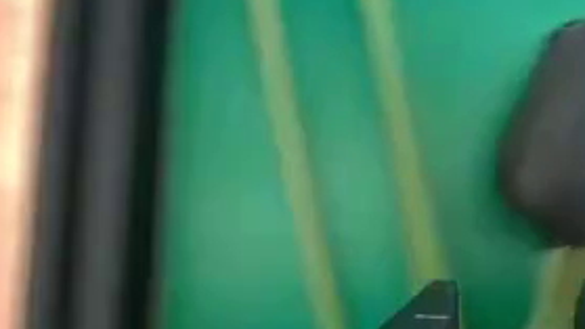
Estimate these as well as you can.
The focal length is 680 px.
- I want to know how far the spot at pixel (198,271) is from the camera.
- About 16.1 cm
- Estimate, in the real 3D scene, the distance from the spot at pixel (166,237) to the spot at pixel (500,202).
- About 7.7 cm
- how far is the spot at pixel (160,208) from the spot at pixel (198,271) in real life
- About 1.7 cm
